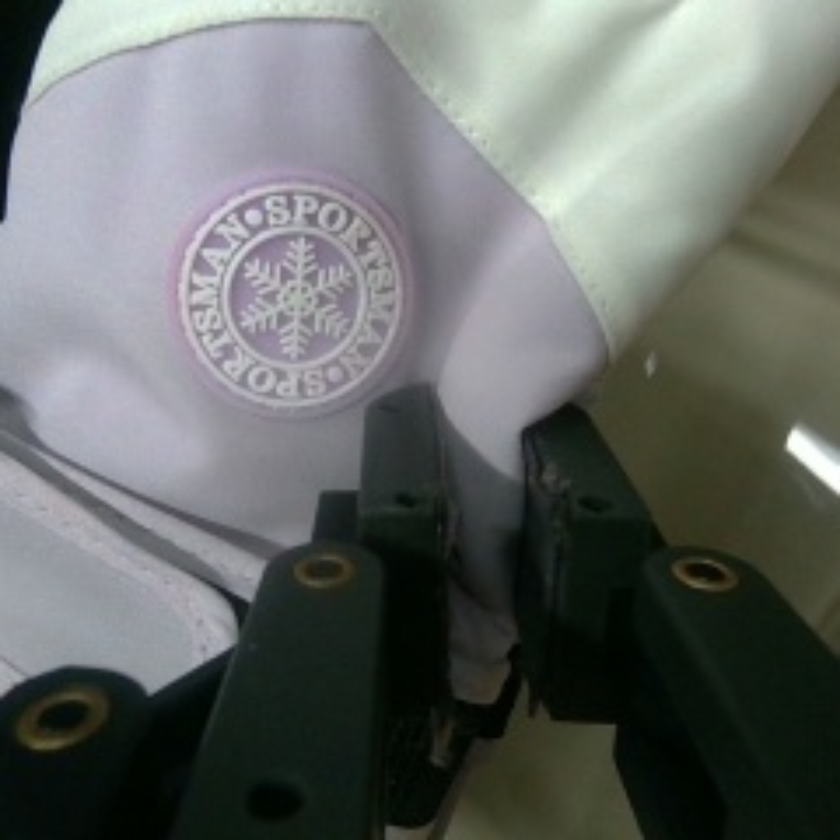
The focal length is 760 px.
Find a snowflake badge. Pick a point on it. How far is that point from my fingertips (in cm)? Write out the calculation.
Where the fingertips would meet: at (454, 463), depth ~ 11.2 cm
Snowflake badge: at (295, 292), depth ~ 9.0 cm
Ahead = object depth - fingertip depth = 9.0 - 11.2 = -2.2 cm
Right of the fingertips ~ -2.0 cm
Down from the fingertips ~ -2.2 cm
Distance = sqrt(ahead**2 + right**2 + down**2) = sqrt((-2.2)**2 + (-2.0)**2 + (-2.2)**2) = 3.7 cm
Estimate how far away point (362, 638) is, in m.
0.061
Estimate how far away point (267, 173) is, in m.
0.086
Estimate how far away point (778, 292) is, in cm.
21.0
